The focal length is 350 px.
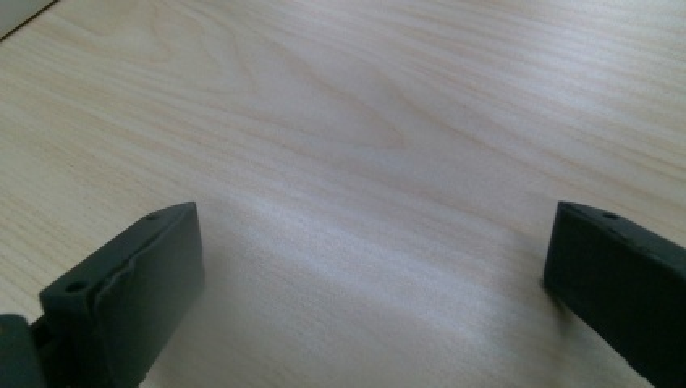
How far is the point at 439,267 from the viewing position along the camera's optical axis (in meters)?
0.116

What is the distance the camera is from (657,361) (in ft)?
0.214

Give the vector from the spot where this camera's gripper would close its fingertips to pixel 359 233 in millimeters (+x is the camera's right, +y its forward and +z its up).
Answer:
(-3, 10, -7)

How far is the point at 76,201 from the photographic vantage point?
130mm

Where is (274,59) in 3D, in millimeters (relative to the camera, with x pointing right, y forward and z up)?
(-31, 157, 60)

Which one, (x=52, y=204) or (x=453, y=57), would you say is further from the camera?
(x=453, y=57)

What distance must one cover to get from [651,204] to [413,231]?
8.6cm

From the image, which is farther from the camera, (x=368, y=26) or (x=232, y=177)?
(x=368, y=26)

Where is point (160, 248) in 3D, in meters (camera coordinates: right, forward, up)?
(-0.036, 0.070, -0.011)

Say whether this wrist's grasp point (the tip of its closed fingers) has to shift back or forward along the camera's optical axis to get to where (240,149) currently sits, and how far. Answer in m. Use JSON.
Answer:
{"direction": "forward", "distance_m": 0.025}

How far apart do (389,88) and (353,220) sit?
6.2 cm

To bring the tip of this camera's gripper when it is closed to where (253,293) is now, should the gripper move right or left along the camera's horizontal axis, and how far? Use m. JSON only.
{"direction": "left", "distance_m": 0.038}

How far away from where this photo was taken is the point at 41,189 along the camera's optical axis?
0.436 feet

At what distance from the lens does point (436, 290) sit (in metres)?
0.113

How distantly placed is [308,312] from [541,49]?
0.150 meters

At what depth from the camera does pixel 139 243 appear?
66 millimetres

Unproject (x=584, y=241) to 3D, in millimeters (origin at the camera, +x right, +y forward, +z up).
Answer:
(55, 79, -11)

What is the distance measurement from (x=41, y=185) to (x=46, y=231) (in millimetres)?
21

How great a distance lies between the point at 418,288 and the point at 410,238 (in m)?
0.017

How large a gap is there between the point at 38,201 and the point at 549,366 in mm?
184

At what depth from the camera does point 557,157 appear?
13.3 cm

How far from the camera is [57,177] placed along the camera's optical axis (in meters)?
0.135

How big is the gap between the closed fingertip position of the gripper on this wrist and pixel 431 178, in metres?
0.032

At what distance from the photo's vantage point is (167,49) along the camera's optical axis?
0.533 ft

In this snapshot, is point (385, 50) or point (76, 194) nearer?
point (76, 194)
